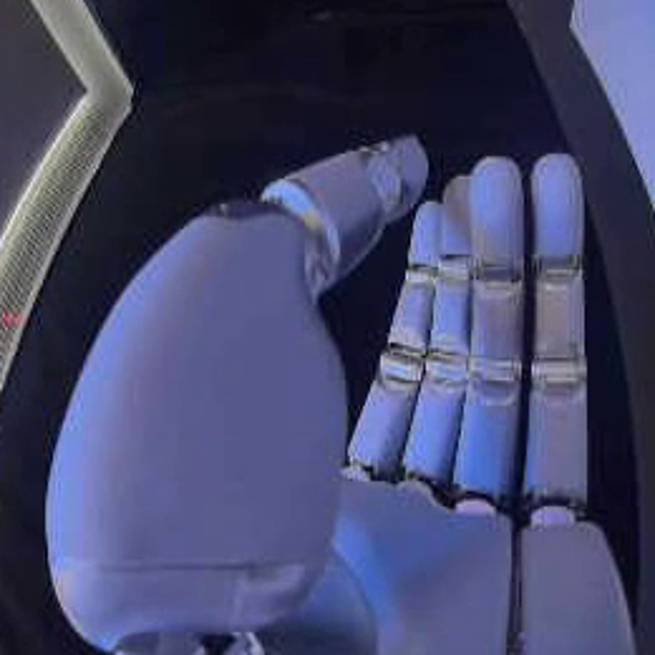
Question: Along the viewing direction, how far away is the spot at pixel <618, 316>? A rough figure will do.
Answer: Depth: 10 inches.

Question: Quick one: depth of the spot at pixel <452, 99>? A rough figure will do.
Answer: Somewhere near 25 inches.

Question: does the camera sit more than 20 inches from the spot at pixel <205, 149>
Answer: yes

